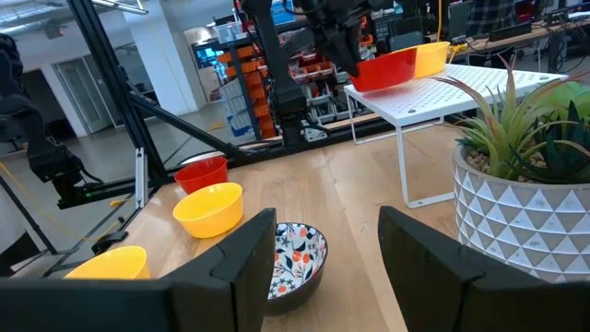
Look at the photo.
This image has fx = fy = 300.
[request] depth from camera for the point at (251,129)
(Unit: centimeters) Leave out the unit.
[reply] 309.4
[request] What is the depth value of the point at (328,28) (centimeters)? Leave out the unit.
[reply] 44.1
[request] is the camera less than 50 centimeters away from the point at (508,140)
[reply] yes
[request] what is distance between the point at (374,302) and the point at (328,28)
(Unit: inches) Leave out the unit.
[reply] 14.6
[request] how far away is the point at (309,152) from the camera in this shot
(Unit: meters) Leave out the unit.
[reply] 0.736
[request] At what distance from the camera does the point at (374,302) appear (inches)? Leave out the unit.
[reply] 11.7
